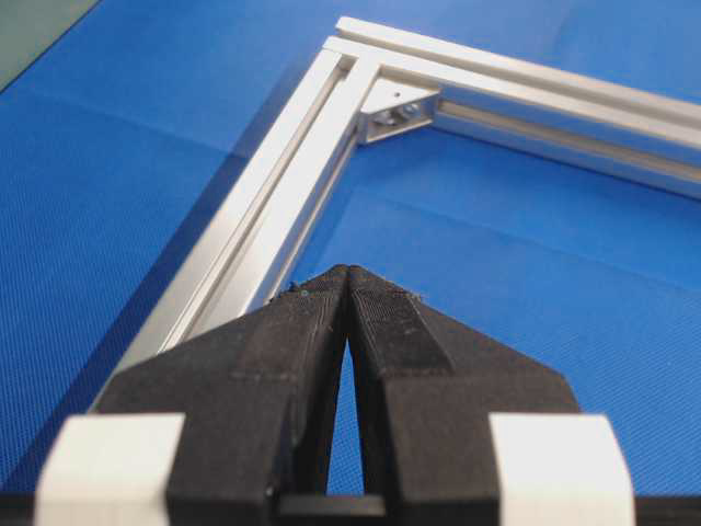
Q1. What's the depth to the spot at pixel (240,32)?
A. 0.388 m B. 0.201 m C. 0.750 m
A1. A

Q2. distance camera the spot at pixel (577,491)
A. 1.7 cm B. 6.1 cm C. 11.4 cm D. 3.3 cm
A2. B

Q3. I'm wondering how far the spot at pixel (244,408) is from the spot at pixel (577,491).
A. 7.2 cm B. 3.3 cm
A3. B

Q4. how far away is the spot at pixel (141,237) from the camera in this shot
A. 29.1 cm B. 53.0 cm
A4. A

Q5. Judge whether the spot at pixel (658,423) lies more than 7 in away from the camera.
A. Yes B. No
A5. A

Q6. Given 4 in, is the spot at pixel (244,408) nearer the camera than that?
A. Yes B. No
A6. A

